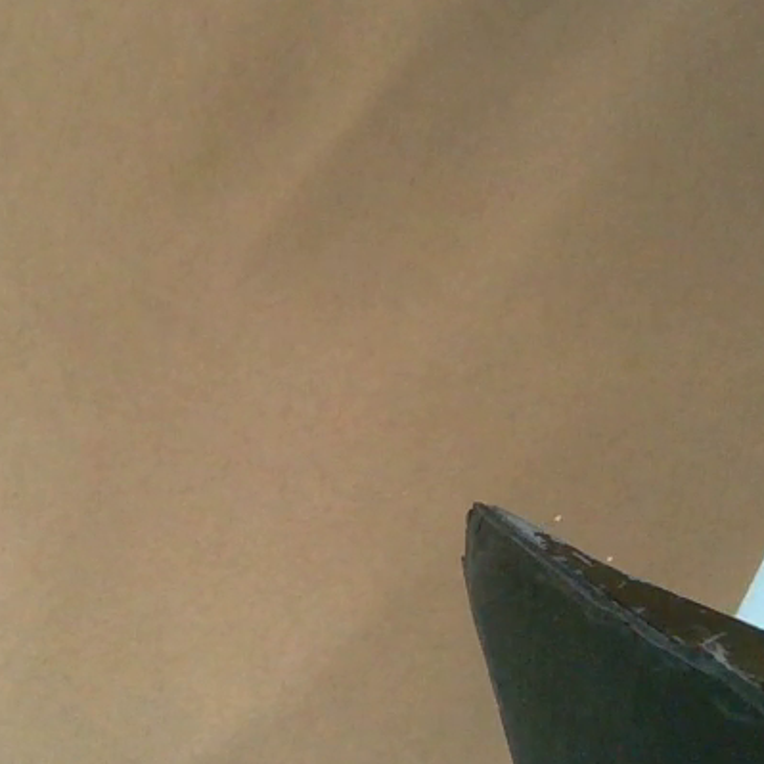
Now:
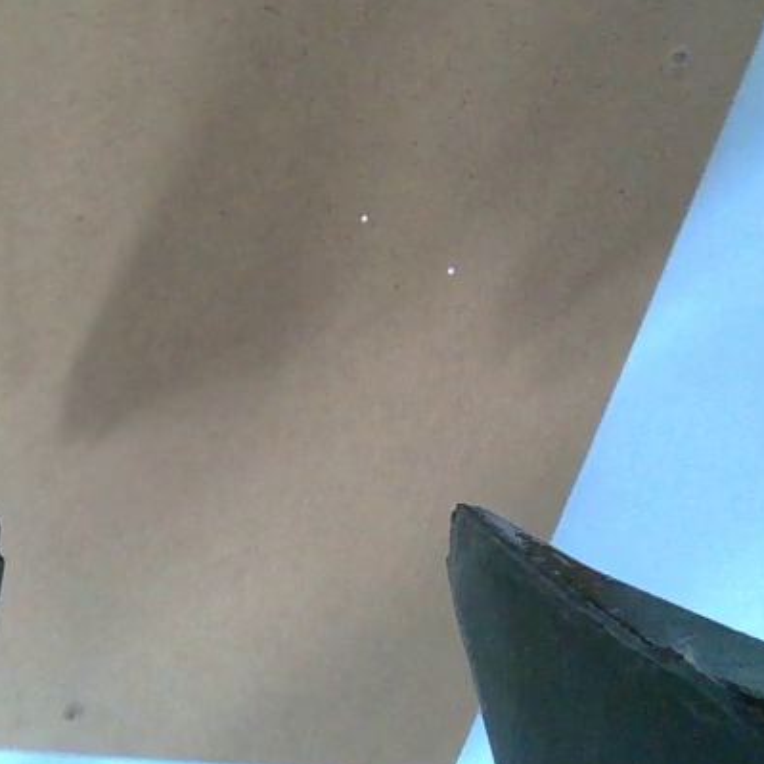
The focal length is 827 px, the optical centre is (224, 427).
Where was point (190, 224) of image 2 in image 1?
[541, 496]
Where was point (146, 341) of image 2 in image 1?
hidden
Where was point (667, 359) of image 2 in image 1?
out of view
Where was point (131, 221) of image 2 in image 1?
[504, 490]
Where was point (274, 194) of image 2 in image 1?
[598, 482]
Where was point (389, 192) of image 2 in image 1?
[672, 487]
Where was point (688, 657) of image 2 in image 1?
on the gripper
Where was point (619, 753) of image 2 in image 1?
on the gripper
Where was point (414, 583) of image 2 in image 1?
out of view
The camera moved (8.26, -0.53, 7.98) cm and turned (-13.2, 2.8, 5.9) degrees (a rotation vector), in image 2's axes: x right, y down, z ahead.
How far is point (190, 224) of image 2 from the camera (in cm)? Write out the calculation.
Same point in image 1: (541, 496)
Lens distortion: small
Without the rotation = (541, 496) rotated by (13.2, -2.8, -5.9) degrees = (494, 274)
Shift in x = 494 - 190 = 304 px
Pixels from centre = 494 - 224 = 270 px
Depth = (focal length * move right - pixels from centre * move ahead) / shift = (827 * 8.26 - 270 * 7.98) / 304 = (6831.02 - 2154.6) / 304 = 4676.42 / 304 = 15.4 cm
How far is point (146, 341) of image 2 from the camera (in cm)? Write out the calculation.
Same point in image 1: hidden, so can't triangulate
Depth ~ 16.1 cm
